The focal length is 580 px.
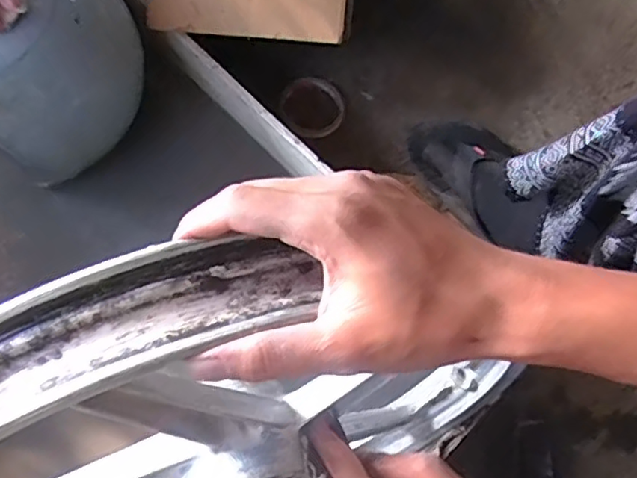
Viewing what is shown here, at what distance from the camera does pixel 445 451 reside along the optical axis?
1.734 feet

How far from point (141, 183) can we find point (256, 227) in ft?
1.66

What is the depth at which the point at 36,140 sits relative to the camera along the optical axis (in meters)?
0.60

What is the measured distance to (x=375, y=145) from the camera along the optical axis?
76.7cm

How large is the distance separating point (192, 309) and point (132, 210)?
18.65 inches

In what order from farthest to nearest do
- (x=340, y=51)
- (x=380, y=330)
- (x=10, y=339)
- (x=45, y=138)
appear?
(x=340, y=51), (x=45, y=138), (x=10, y=339), (x=380, y=330)

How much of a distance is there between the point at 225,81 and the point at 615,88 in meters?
0.52

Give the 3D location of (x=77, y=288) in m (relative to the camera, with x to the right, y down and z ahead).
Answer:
(-0.100, 0.021, 0.240)

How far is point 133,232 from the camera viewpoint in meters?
0.69

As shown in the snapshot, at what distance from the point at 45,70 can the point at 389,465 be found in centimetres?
48.3

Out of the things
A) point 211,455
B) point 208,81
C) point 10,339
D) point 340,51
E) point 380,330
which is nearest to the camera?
point 380,330

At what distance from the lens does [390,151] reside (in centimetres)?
75.0

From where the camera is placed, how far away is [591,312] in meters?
0.22

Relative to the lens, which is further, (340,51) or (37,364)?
(340,51)

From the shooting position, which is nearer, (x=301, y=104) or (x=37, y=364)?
(x=37, y=364)

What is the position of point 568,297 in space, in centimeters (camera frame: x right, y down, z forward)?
(9.7, 2.3, 22.3)

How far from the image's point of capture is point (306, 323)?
227 mm

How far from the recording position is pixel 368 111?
2.506ft

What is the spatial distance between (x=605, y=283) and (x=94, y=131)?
569 mm

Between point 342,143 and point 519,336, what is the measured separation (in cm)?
63.1

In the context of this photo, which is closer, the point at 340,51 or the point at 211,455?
the point at 211,455

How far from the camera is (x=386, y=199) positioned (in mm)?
232

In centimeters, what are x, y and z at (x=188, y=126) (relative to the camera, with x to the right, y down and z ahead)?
(-16.0, -13.9, 71.3)
